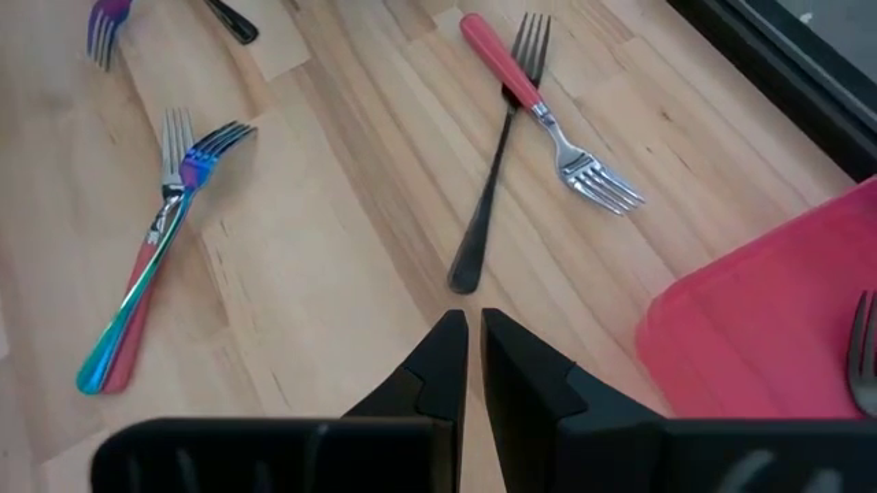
Need to know: does aligning with the slim iridescent utensil at (206, 152) require a leftward move of the jaws? (Y/N)
Y
Relative to the claw's center line in the wrist camera, how far up or down is the dark fork at (859, 355)? (in cm)
down by 8.3 cm
Which way is the dark fork at (859, 355) from the gripper, left or right?
right
Is the red-handled fork at (585, 175) inside 44 cm of the manipulator's finger tips? (Y/N)
Y
The slim iridescent utensil at (206, 152): how far in front of the fingers, along the direction the hand points? (in cm)
about 20.8 cm
